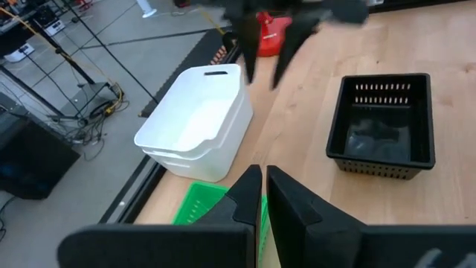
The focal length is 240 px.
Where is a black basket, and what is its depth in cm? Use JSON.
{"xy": [381, 145], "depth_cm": 34.8}
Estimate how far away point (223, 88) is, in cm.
48.9
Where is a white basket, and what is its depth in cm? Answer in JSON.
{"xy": [189, 136], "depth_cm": 49.7}
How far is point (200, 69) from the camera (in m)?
0.48
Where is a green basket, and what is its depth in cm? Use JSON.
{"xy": [205, 193], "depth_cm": 33.7}
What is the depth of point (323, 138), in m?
0.40
